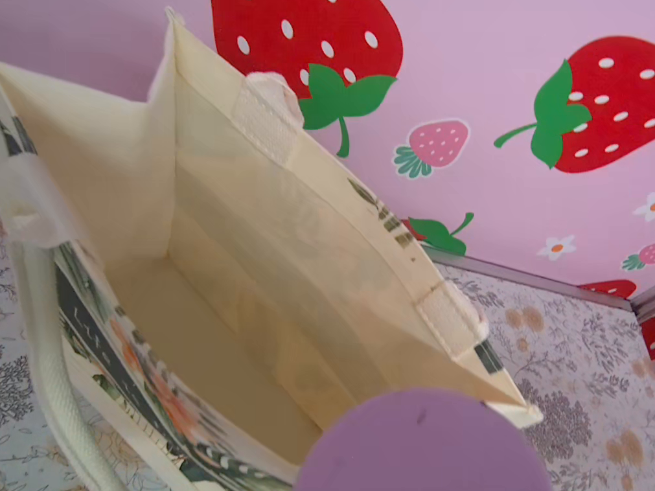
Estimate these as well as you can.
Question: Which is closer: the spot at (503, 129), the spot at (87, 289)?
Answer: spot at (87, 289)

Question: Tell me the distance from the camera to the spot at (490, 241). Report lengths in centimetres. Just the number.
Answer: 60.7

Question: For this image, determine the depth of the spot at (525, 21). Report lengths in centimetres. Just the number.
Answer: 37.6

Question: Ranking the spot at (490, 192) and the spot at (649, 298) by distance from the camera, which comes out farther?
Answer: spot at (649, 298)

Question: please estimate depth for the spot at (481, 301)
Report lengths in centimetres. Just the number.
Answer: 57.2

